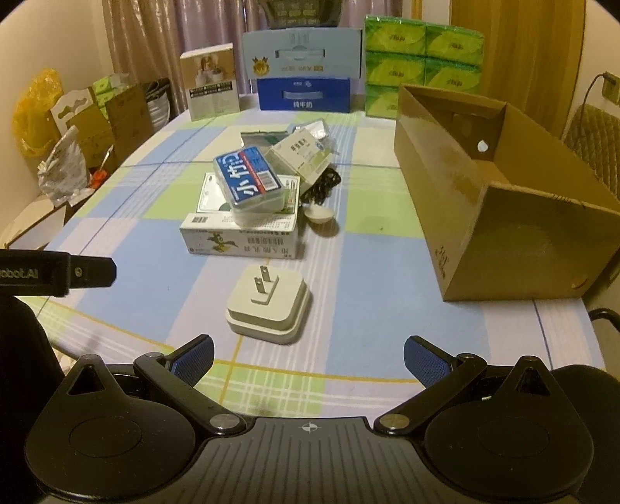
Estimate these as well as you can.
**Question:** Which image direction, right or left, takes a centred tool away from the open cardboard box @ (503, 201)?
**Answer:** left

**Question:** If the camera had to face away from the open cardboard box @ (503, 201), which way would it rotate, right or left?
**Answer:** left

